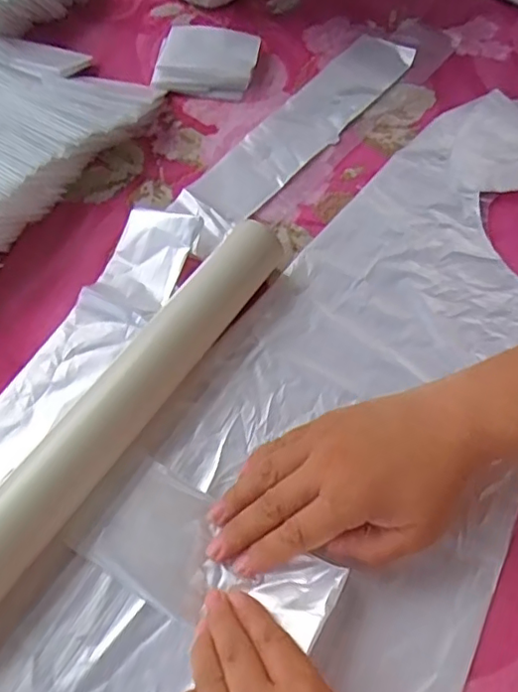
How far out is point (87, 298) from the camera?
0.388 m

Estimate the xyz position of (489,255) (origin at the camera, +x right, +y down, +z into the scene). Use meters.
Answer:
(0.170, -0.067, 0.421)

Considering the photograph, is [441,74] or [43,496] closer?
[43,496]

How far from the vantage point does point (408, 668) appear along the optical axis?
29.5 cm

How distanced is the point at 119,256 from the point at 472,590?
0.306m

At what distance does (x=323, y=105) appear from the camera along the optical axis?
1.600ft

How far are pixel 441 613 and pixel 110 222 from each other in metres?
0.334

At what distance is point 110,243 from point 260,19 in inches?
11.52

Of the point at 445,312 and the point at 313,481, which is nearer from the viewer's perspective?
the point at 313,481

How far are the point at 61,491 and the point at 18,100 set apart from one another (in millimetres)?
292

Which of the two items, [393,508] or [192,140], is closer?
[393,508]

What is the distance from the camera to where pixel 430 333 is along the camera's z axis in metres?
0.390

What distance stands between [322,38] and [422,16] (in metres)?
0.124

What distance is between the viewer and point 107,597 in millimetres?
307

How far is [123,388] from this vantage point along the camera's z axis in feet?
1.157

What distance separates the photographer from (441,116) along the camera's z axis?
485 millimetres

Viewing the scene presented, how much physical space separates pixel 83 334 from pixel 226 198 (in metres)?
0.150

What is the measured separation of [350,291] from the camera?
403 millimetres

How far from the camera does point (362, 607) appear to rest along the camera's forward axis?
309 mm

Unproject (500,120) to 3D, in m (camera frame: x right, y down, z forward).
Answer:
(0.201, -0.188, 0.475)

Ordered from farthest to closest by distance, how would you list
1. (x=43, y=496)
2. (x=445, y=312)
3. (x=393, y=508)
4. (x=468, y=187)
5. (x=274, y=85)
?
(x=274, y=85) > (x=468, y=187) > (x=445, y=312) > (x=43, y=496) > (x=393, y=508)

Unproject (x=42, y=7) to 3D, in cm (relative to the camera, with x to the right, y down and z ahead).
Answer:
(-19.6, -30.6, 51.9)

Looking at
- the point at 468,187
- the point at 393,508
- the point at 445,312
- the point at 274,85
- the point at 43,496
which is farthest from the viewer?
the point at 274,85
